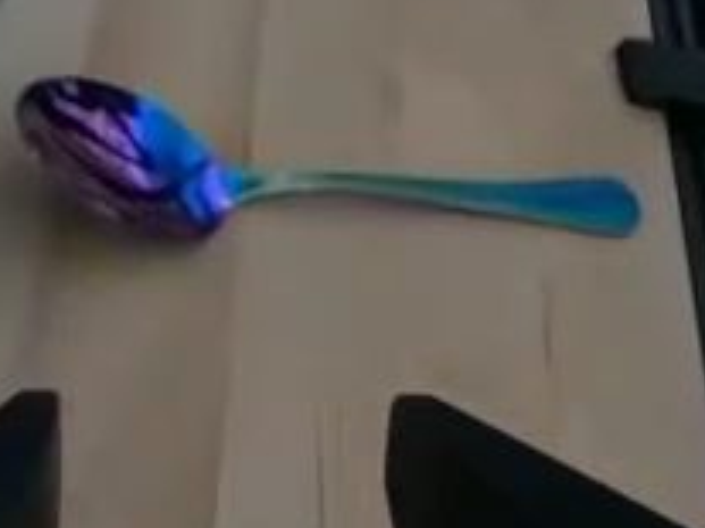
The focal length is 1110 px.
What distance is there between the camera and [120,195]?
248 millimetres

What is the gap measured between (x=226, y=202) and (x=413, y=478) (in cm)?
18.3

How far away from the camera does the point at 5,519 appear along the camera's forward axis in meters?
0.075

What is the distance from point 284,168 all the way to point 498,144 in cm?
7.9

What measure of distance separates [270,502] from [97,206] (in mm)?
79

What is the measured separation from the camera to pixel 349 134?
320mm

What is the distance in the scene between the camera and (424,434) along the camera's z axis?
0.098m

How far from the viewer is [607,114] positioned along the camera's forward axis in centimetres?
38.4

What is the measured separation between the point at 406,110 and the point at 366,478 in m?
0.119

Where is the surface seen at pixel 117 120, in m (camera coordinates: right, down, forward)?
(-0.054, -0.033, 0.247)

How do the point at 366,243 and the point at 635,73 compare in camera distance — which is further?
the point at 635,73

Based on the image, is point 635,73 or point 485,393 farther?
point 635,73

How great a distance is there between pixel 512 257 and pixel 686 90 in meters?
0.108

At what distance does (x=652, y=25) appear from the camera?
423 mm

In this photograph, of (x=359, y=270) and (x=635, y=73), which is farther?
(x=635, y=73)

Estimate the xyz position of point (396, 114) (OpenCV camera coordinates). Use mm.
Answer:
(12, -44, 334)

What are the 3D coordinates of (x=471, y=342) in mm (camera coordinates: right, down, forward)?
(30, 21, 306)

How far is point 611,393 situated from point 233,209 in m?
0.119

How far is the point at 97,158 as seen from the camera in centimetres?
24.3

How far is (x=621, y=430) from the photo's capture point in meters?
0.319

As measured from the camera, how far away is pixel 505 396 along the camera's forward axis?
0.994 ft
